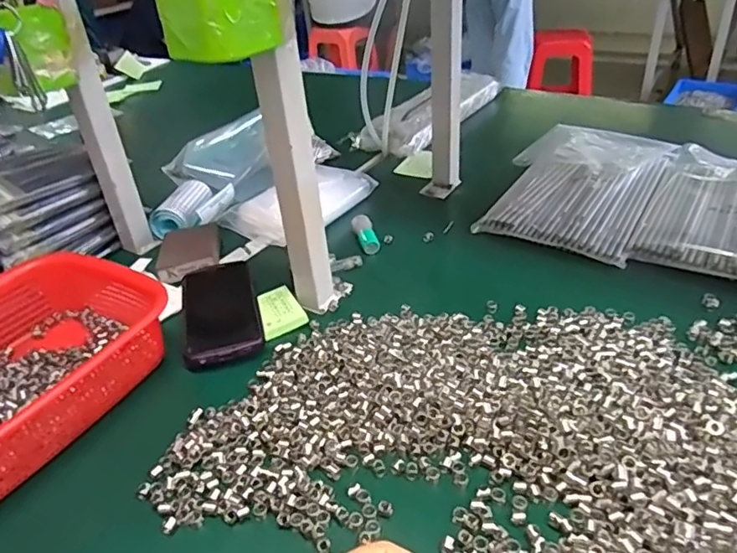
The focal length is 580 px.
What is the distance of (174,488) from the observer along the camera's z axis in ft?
1.46

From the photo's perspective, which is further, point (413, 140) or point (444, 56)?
point (413, 140)

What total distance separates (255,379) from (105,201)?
1.247 ft

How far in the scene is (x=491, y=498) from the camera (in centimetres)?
41.9

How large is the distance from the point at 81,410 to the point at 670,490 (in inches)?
18.24

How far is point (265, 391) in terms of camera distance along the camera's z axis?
518mm

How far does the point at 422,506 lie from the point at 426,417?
0.235 feet

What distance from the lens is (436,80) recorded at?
30.75 inches

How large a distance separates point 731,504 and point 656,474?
0.05 m

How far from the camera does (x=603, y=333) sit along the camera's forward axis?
55.6 cm

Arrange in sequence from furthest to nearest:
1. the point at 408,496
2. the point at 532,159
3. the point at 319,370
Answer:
1. the point at 532,159
2. the point at 319,370
3. the point at 408,496

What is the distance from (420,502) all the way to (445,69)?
1.854ft

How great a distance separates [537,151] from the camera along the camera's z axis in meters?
0.93

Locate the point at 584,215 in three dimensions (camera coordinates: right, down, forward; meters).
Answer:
(0.272, -0.077, 0.728)

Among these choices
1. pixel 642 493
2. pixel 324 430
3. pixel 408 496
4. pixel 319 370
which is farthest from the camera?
pixel 319 370

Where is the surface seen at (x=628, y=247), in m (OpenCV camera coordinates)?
(0.306, -0.034, 0.677)

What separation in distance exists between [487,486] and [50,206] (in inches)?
23.46

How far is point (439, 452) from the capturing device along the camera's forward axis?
1.493ft

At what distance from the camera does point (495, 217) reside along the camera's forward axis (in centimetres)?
74.9

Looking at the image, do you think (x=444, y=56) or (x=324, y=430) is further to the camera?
(x=444, y=56)

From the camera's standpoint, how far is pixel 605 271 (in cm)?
66.3

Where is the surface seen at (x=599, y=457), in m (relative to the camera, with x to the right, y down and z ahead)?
(0.168, 0.131, 0.418)

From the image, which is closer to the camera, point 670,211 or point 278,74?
point 278,74
